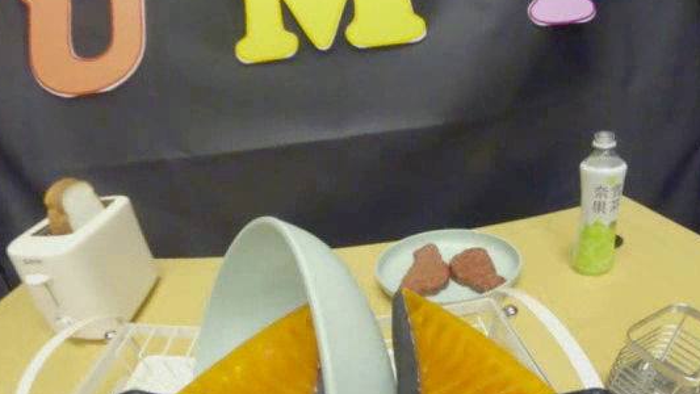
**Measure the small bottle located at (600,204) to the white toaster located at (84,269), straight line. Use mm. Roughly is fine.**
Around 648 mm, point to point.

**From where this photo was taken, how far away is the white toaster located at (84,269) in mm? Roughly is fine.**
It's about 435 mm away.

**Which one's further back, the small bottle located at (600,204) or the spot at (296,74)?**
That would be the spot at (296,74).

